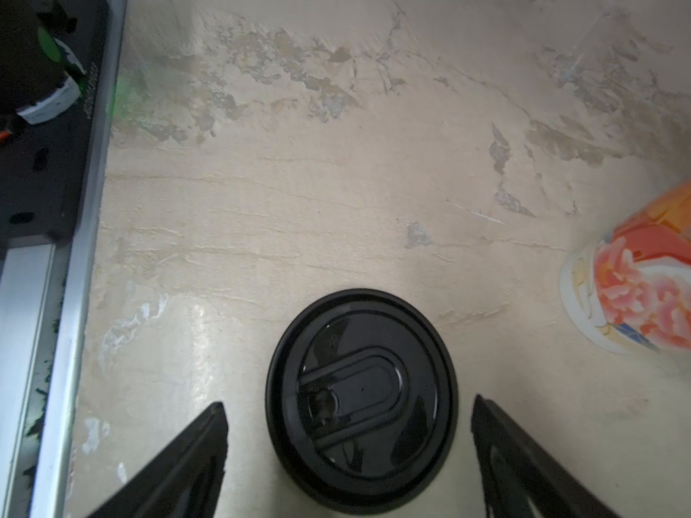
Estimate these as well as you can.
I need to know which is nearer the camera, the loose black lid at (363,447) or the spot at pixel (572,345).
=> the loose black lid at (363,447)
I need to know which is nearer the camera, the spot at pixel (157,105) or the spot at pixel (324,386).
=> the spot at pixel (324,386)
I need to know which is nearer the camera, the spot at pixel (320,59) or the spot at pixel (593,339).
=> the spot at pixel (593,339)
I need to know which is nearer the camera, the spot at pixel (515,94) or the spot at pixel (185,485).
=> the spot at pixel (185,485)
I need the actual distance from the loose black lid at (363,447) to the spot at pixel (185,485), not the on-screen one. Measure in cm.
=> around 6.6 centimeters
